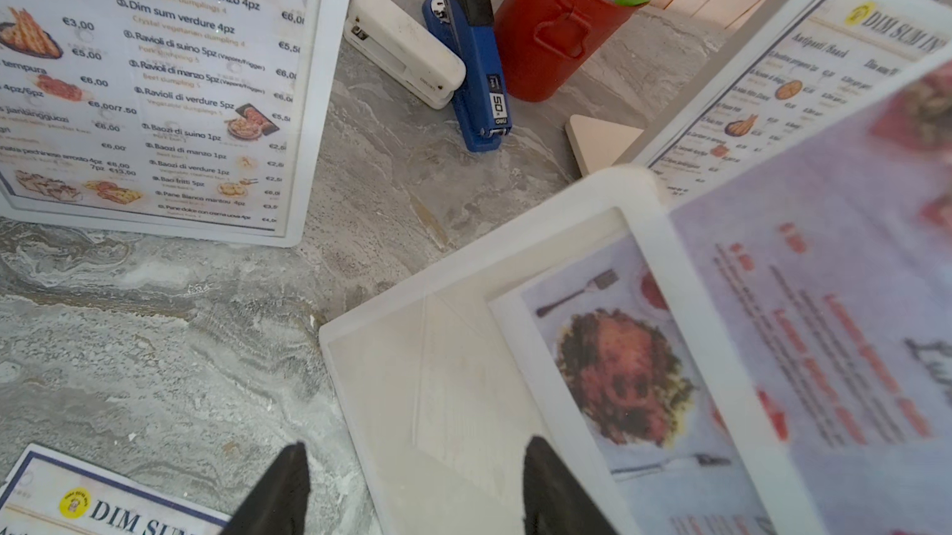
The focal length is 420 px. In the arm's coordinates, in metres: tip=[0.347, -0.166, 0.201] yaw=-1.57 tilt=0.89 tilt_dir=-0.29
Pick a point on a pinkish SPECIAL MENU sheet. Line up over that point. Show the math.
Pinkish SPECIAL MENU sheet: pixel (856, 249)
Where the gripper would land: (314, 419)
Error right in the image ≈ 0.079 m
Error up in the image ≈ 0.038 m
Image right, in the arm's axes = (cos(yaw), sin(yaw)) = (cos(-1.57), sin(-1.57)) = (0.001, -1.000)
Image up, in the arm's axes = (-sin(yaw), cos(yaw)) = (1.000, 0.001)
Move = error right * image right + error up * image up = 0.079 * (0.001, -1.000) + 0.038 * (1.000, 0.001) = (0.038, -0.079) m
Goal = tip + move = (0.347, -0.166) + (0.038, -0.079) = (0.385, -0.245) m
Distance to move = sqrt(0.038^2 + (-0.079)^2) = 0.088 m
Lined up to begin with (within 0.02 m)? 0.088 >= 0.02, so no
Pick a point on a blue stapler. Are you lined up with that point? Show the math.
Blue stapler: pixel (456, 12)
Where the gripper would land: (314, 419)
Error right in the image ≈ 0.087 m
Error up in the image ≈ 0.289 m
Image right, in the arm's axes = (cos(yaw), sin(yaw)) = (cos(-1.57), sin(-1.57)) = (0.001, -1.000)
Image up, in the arm's axes = (-sin(yaw), cos(yaw)) = (1.000, 0.001)
Move = error right * image right + error up * image up = 0.087 * (0.001, -1.000) + 0.289 * (1.000, 0.001) = (0.289, -0.087) m
Goal = tip + move = (0.347, -0.166) + (0.289, -0.087) = (0.636, -0.253) m
Distance to move = sqrt(0.289^2 + (-0.087)^2) = 0.302 m
Lined up (within 0.02 m)? 0.302 >= 0.02, so no
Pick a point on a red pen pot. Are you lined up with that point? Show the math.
Red pen pot: pixel (552, 25)
Where the gripper would land: (314, 419)
Error right in the image ≈ 0.149 m
Error up in the image ≈ 0.259 m
Image right, in the arm's axes = (cos(yaw), sin(yaw)) = (cos(-1.57), sin(-1.57)) = (0.001, -1.000)
Image up, in the arm's axes = (-sin(yaw), cos(yaw)) = (1.000, 0.001)
Move = error right * image right + error up * image up = 0.149 * (0.001, -1.000) + 0.259 * (1.000, 0.001) = (0.259, -0.149) m
Goal = tip + move = (0.347, -0.166) + (0.259, -0.149) = (0.606, -0.315) m
Distance to move = sqrt(0.259^2 + (-0.149)^2) = 0.299 m
Lined up (within 0.02 m)? 0.299 >= 0.02, so no
